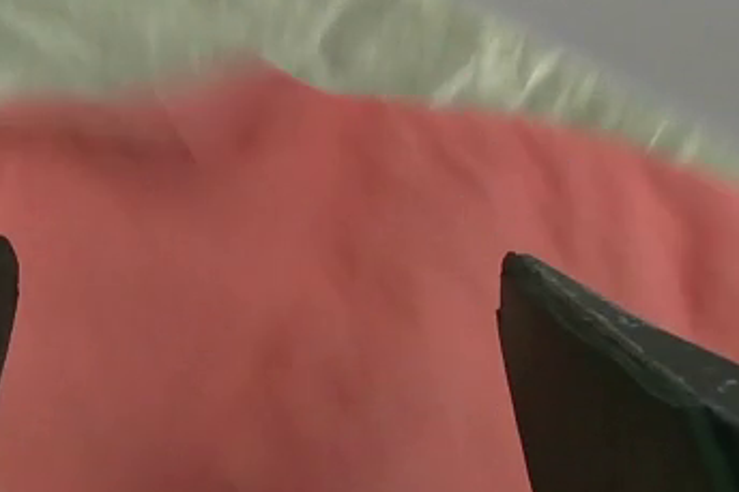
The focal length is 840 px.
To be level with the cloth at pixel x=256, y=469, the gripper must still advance 3.4cm.
